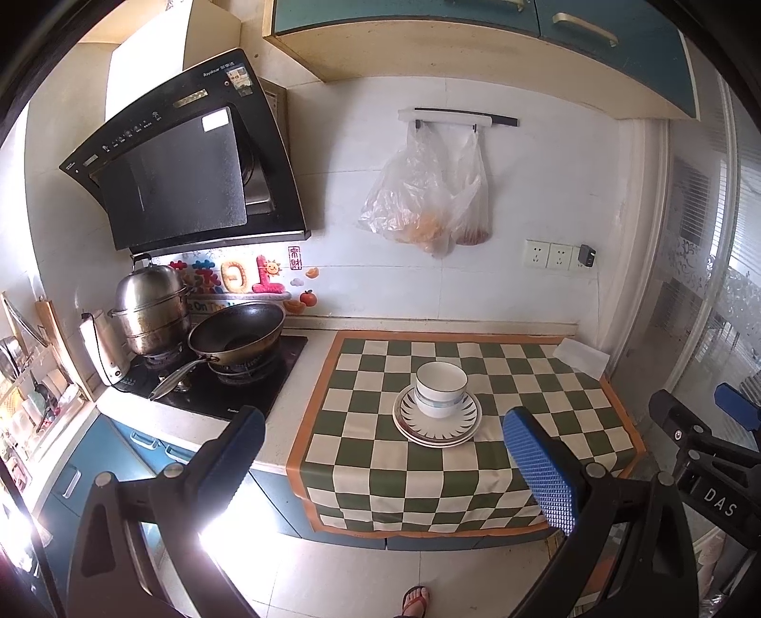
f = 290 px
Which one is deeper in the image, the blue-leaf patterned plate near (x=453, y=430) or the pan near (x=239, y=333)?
The pan
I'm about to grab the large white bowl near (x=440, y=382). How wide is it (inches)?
About 4.2in
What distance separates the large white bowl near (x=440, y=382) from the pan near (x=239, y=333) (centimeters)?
About 64.8cm
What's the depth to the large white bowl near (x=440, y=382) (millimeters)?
About 614mm
